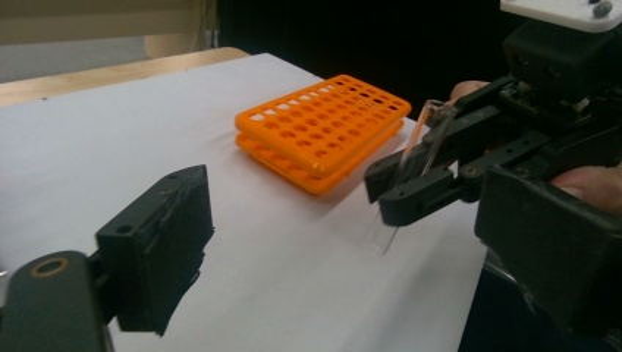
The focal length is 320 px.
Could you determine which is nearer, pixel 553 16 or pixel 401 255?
pixel 553 16

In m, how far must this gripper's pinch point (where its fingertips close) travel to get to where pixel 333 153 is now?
0.211

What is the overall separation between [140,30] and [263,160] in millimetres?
1626

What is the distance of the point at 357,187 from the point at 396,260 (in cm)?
10.2

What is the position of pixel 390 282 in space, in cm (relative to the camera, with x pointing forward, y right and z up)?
(27.1, 6.9, -9.1)

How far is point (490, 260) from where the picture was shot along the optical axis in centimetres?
31.2

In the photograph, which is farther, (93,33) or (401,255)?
(93,33)

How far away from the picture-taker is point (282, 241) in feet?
0.927

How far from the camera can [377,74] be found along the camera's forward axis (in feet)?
3.771

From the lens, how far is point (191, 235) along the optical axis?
8.7 cm

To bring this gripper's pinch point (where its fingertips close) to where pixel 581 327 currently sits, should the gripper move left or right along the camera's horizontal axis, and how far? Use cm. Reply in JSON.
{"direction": "right", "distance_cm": 4.6}

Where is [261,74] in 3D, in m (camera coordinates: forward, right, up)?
(0.563, -0.086, 0.181)

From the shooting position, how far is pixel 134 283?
2.74 inches

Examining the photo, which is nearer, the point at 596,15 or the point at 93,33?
the point at 596,15

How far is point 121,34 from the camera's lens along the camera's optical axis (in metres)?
1.519

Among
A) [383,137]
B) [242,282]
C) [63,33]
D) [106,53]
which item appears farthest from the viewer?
[106,53]

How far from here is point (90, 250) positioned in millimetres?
237

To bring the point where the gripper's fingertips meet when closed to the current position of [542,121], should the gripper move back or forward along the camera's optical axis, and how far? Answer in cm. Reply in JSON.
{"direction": "forward", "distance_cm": 5.5}

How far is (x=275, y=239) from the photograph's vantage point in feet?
0.925

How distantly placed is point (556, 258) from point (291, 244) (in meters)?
0.227

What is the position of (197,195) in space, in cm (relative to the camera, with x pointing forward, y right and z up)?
(9.0, -3.2, -0.6)

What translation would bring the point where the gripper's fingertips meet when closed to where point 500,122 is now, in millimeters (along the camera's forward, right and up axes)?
(74, 102, 33)

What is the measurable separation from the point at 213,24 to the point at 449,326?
1.918 meters

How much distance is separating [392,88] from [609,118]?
1.030 m

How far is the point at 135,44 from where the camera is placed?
7.303 feet

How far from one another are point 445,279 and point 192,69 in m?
0.477

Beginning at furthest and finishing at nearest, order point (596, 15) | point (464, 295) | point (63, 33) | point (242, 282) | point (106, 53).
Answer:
point (106, 53), point (63, 33), point (464, 295), point (242, 282), point (596, 15)
